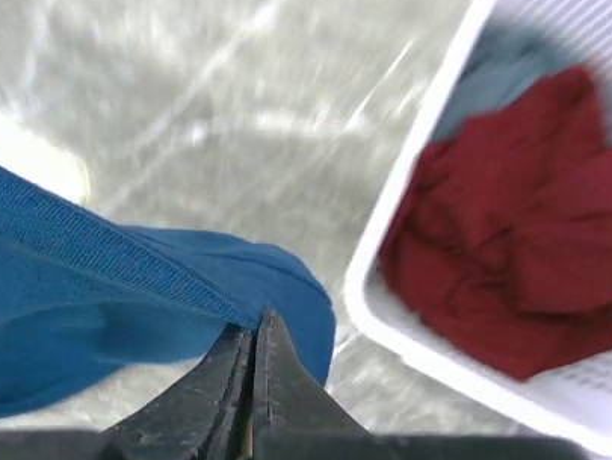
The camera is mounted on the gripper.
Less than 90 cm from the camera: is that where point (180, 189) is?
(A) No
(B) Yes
B
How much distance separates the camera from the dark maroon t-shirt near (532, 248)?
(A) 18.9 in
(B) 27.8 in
A
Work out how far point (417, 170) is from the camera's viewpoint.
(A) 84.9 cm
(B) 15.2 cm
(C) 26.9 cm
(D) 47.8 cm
D
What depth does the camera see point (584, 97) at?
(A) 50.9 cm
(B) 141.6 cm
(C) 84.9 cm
A
